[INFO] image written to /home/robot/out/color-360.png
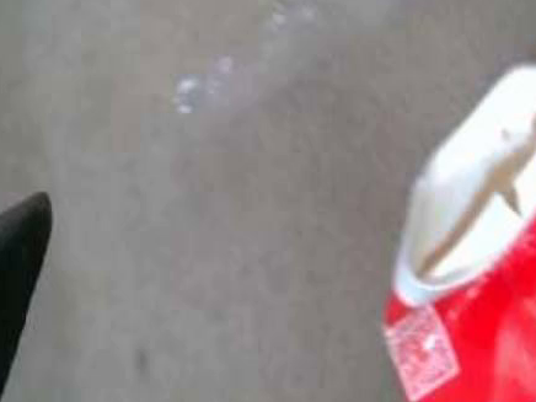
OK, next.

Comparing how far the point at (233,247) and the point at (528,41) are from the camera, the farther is the point at (233,247).
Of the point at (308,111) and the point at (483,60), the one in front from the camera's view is the point at (483,60).
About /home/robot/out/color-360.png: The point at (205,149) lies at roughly 406 mm from the camera.
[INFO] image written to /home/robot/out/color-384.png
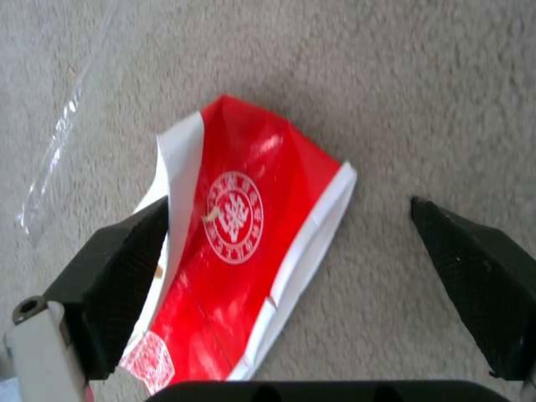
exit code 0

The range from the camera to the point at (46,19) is 194 mm.
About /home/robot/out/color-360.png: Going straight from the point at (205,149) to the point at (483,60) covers 182 mm.
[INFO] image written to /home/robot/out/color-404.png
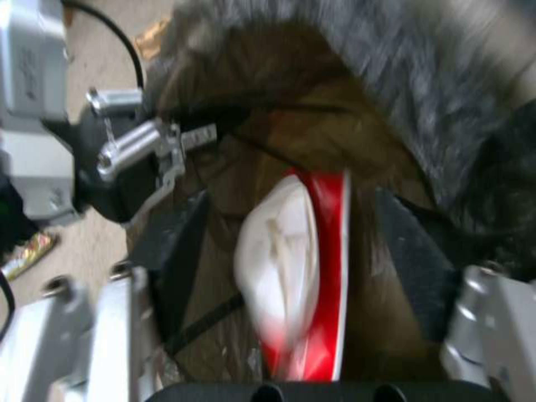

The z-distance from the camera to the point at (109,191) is 201 mm.
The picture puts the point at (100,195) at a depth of 201 mm.
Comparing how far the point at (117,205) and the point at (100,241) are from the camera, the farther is the point at (100,241).
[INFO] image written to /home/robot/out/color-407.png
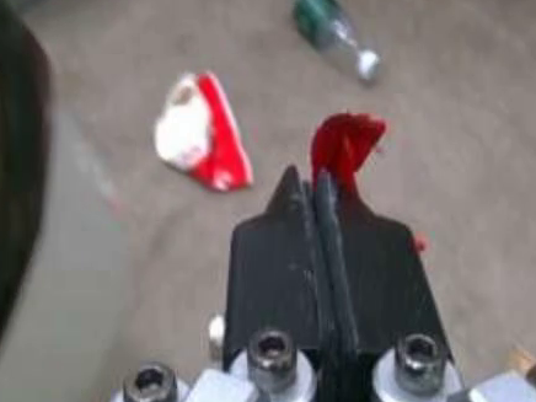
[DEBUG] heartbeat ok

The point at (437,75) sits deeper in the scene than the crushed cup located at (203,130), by 135 mm.
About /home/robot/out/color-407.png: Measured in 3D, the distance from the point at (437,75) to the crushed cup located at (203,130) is 300 mm.
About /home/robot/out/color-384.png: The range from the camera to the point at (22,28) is 204 mm.
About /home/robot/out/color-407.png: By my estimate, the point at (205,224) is 546 mm from the camera.
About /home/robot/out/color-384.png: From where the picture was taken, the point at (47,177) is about 204 mm away.
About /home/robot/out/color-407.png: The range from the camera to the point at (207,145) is 570 mm.
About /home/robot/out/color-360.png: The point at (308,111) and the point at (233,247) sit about 81 mm from each other.
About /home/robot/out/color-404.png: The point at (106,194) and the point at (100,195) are 5 mm apart.
